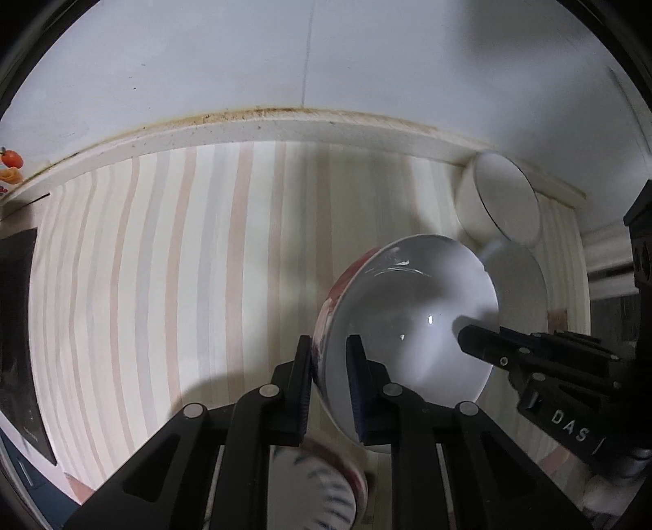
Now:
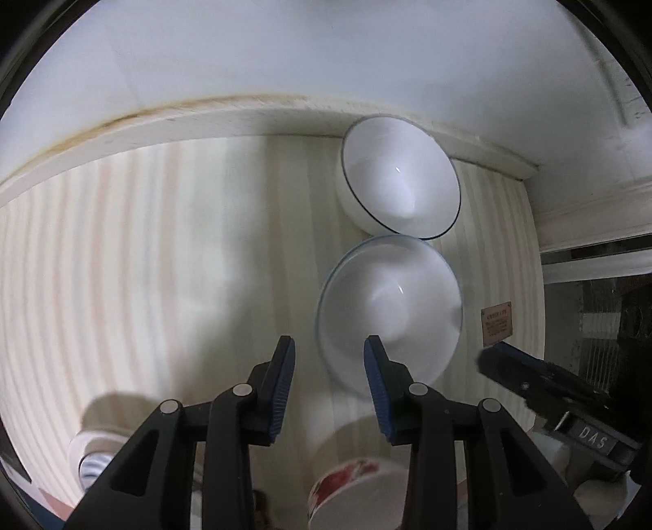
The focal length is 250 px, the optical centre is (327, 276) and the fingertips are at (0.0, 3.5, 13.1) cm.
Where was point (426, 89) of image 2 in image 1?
[517, 134]
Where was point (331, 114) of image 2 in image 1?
[454, 145]
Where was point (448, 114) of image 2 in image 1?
[527, 152]
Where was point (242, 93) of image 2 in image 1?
[392, 116]
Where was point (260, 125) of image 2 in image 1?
[401, 145]
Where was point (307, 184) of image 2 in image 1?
[436, 198]
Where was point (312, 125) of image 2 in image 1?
[439, 152]
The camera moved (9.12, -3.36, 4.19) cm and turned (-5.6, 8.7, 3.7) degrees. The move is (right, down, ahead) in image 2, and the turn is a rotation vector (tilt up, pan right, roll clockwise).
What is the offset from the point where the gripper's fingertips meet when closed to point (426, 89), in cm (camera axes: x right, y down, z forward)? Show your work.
Match in image 1: (517, 134)
Lens distortion: too large to triangulate
Depth by eye ≈ 15.8 cm
Right of the camera ≈ 8.5 cm
Down from the camera ≈ -16.1 cm
From the fingertips = (right, down, depth) - fingertips = (8.5, -16.1, 15.8) - (0.0, 3.5, 13.1) = (8.5, -19.6, 2.7) cm
Between the fingers? no
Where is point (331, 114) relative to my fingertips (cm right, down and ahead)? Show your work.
Match in image 1: (454, 145)
Lens distortion: too large to triangulate
Depth by eye ≈ 18.4 cm
Right of the camera ≈ 0.3 cm
Down from the camera ≈ -14.1 cm
From the fingertips = (right, down, depth) - fingertips = (0.3, -14.1, 18.4) - (0.0, 3.5, 13.1) = (0.3, -17.6, 5.3) cm
Between the fingers? no
